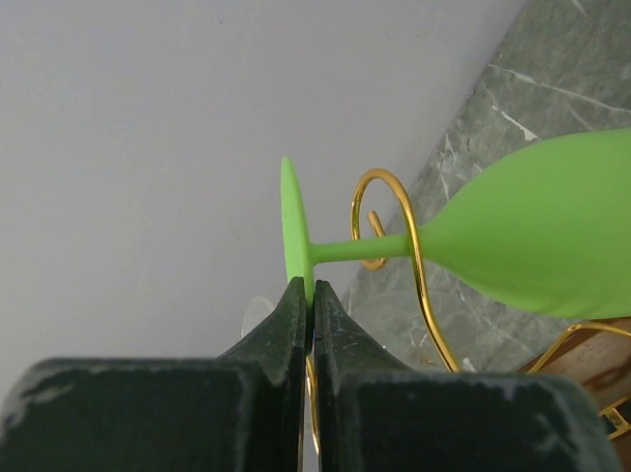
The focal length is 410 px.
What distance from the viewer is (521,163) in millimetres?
156

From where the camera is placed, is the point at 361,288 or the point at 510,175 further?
the point at 361,288

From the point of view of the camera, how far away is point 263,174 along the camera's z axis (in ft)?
1.379

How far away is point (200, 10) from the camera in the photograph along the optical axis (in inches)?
11.63

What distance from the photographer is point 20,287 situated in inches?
15.26

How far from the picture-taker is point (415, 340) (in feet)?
1.678

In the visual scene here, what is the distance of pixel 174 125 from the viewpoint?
346 millimetres

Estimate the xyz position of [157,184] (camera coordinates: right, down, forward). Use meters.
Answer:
(-0.147, -0.048, 0.377)

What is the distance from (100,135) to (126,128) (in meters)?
0.021

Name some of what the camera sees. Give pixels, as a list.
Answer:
- light green wine glass (566,236)
- gold wire wine glass rack (392,224)

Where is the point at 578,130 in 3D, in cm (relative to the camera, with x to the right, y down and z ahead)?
(23.2, -9.3, 35.2)

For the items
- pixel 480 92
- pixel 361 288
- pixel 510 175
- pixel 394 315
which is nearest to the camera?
pixel 510 175

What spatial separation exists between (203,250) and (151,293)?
0.082 m

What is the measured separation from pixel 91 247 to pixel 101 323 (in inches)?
4.70

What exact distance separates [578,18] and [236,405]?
44.9cm

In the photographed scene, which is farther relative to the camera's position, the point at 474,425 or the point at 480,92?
the point at 480,92

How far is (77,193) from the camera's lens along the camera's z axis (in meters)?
0.350

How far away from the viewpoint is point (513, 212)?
145 mm
